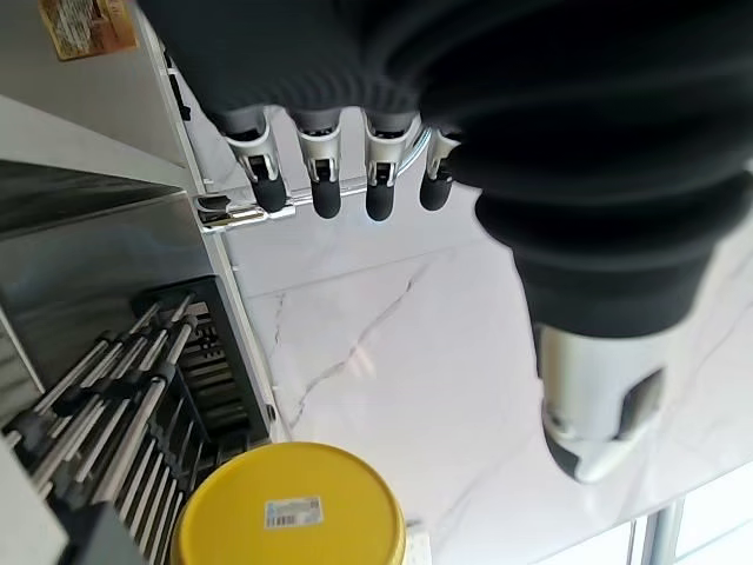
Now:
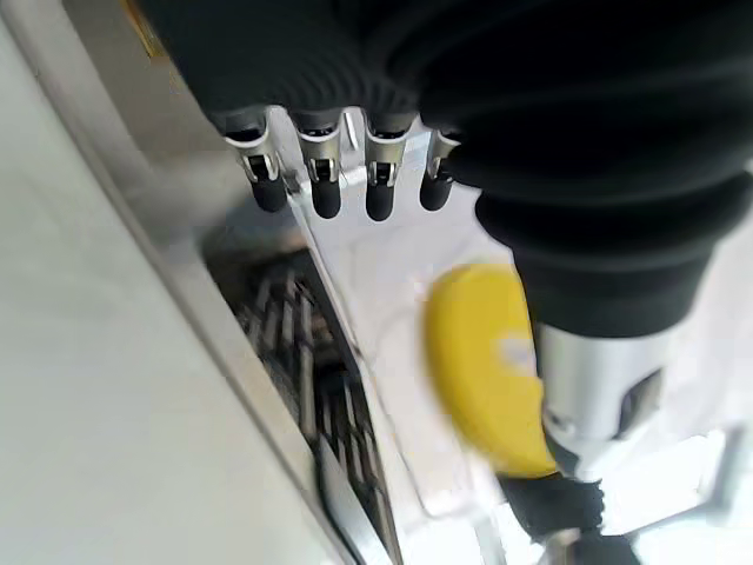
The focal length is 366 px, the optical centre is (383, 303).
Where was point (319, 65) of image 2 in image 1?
on the gripper
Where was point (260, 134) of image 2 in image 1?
on the gripper
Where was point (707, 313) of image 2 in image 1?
hidden
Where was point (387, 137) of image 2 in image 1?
on the gripper
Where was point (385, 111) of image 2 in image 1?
on the gripper
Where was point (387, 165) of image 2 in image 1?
on the gripper
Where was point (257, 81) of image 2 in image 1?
on the gripper
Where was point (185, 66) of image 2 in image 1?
on the gripper
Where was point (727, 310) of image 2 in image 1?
hidden
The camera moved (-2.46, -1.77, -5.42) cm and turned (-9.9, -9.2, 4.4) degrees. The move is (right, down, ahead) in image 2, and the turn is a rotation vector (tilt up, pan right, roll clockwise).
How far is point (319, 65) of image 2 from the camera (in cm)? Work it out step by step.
In image 1: it moves with the camera, so can't triangulate
Estimated depth ≈ 6.3 cm
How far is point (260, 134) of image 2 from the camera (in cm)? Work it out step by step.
In image 1: it moves with the camera, so can't triangulate
Estimated depth ≈ 12.3 cm
